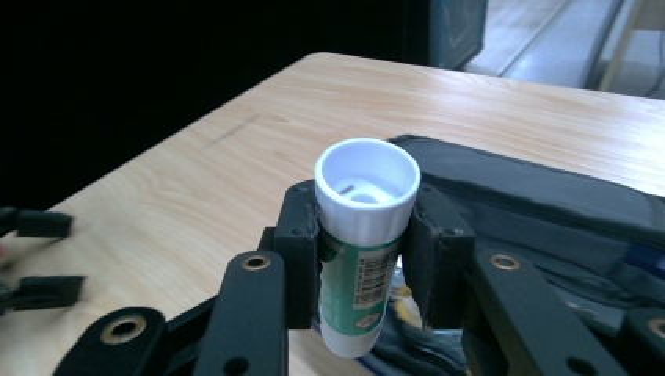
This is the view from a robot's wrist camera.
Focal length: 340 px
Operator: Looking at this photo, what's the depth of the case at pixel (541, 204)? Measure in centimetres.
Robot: 20.3 centimetres
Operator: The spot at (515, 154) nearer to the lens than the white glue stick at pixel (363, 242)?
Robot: No
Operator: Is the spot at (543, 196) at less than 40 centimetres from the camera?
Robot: Yes
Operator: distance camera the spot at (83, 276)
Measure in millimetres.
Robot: 262 millimetres
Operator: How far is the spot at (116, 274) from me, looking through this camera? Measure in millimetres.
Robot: 282 millimetres
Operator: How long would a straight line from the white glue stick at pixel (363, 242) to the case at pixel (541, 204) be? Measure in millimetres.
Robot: 168 millimetres
